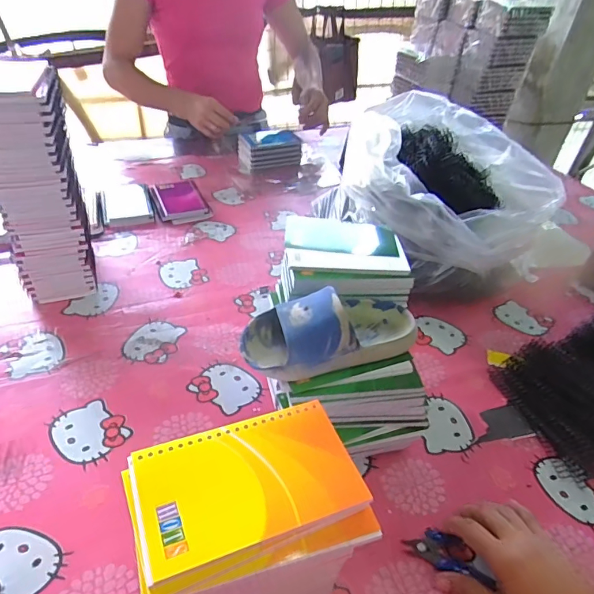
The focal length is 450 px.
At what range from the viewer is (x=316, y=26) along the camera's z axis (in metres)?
1.81

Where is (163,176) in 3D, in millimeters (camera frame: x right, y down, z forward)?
(-308, -277, 1041)

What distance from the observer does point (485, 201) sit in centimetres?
71.2

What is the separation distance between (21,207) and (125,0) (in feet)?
2.52

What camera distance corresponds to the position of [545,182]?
69.2 centimetres

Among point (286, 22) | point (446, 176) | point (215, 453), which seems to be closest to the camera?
point (215, 453)

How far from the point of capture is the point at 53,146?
21.83 inches

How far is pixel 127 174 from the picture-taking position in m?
1.02

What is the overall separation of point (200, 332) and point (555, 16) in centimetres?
225.1

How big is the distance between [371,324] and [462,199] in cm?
36.8

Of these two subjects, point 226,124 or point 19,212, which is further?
point 226,124

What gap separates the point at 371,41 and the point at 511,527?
2052 mm

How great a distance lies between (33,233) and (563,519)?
2.352ft

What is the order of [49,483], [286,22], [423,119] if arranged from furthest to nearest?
[286,22], [423,119], [49,483]

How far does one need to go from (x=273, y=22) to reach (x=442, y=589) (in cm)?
140.4

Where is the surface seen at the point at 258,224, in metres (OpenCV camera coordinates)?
(-0.077, -0.140, 0.884)

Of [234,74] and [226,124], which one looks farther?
[234,74]

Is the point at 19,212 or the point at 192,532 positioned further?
the point at 19,212

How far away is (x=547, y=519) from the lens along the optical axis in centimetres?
44.9

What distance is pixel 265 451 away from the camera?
11.04 inches

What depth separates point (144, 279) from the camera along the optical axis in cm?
71.3

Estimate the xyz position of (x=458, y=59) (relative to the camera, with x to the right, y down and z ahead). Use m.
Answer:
(0.396, -0.581, 1.154)

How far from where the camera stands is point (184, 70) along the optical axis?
4.174 ft
